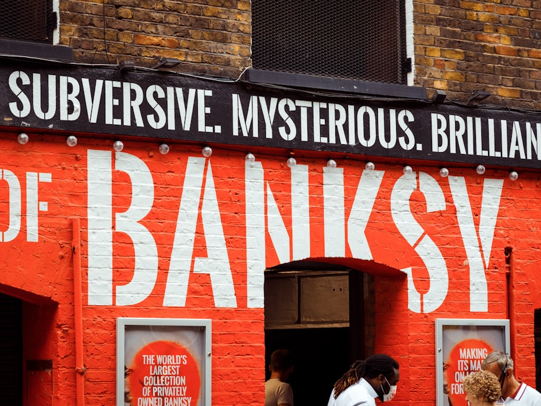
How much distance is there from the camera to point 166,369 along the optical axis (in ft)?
25.2

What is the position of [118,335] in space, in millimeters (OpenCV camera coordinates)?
(-1132, 986, 7458)

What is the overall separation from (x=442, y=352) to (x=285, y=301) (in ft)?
8.23

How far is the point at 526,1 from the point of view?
9.65 meters

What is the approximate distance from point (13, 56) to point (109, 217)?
4.53 ft

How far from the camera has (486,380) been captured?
655 centimetres

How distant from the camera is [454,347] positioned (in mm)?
8885

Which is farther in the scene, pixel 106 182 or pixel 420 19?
pixel 420 19

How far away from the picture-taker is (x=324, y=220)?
8448mm

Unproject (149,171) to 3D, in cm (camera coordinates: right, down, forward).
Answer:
(-95, -25, 780)

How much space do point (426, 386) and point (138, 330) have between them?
106 inches

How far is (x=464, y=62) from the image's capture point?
926 centimetres

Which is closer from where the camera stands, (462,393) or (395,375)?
(395,375)

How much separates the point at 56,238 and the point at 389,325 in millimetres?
3170

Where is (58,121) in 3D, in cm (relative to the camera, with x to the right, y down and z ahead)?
(-157, -60, 739)

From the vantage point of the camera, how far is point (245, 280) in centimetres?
808

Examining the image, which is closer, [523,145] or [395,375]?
[395,375]

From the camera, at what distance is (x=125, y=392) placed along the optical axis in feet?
24.6

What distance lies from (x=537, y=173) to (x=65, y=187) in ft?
15.0

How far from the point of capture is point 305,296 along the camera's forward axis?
34.9 feet

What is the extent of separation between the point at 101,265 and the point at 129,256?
0.24m
